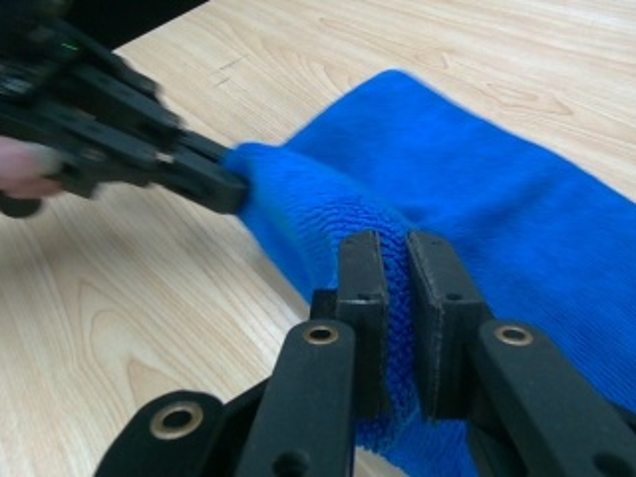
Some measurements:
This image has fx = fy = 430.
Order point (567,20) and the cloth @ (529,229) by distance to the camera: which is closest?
the cloth @ (529,229)
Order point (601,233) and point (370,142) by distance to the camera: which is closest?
point (601,233)
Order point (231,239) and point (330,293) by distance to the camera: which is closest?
point (330,293)
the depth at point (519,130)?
around 26 centimetres
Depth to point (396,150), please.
around 27 centimetres
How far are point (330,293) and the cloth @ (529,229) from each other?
around 16 centimetres
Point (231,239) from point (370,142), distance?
around 11 centimetres
